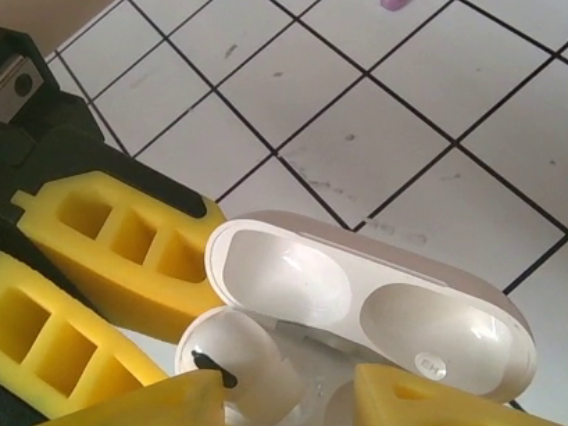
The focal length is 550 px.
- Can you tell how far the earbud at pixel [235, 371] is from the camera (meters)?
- 0.095 meters
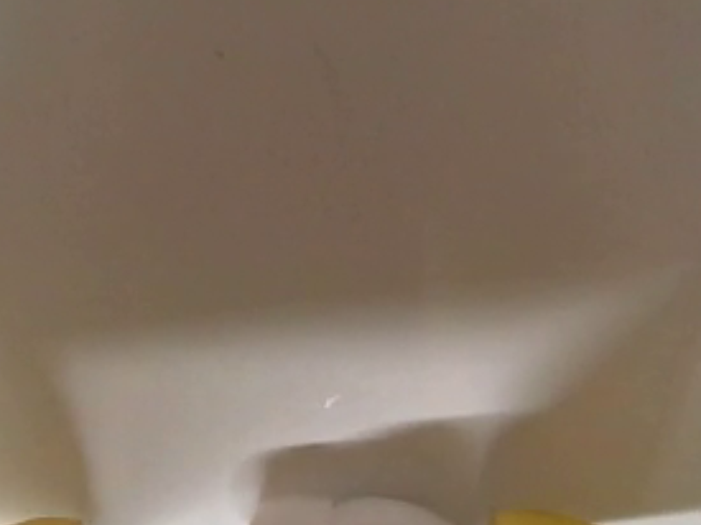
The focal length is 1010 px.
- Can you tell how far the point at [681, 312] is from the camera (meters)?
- 0.085 meters
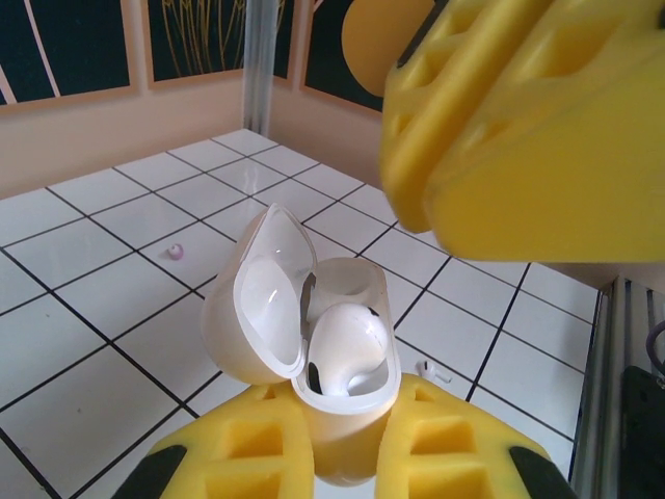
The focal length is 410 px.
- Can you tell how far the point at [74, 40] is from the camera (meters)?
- 0.530 meters
